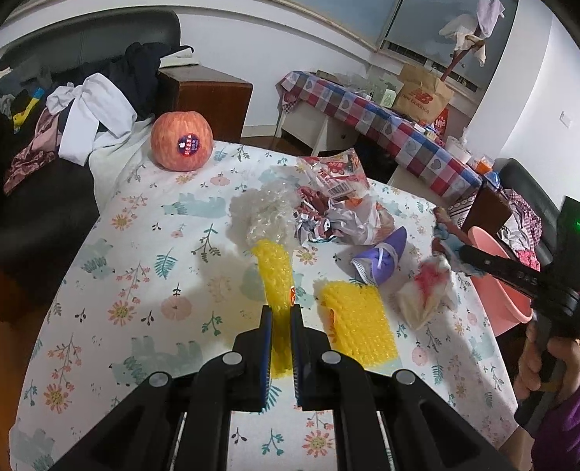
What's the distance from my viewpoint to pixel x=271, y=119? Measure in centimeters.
About 157.8 cm.
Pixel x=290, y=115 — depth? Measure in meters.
About 1.536 m.
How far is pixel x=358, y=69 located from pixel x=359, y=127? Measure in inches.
About 38.9 in.
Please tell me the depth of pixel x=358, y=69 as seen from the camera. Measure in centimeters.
About 165.3 cm.
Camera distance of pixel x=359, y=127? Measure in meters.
About 1.193 m.
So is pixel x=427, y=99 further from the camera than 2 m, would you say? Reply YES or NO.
NO.
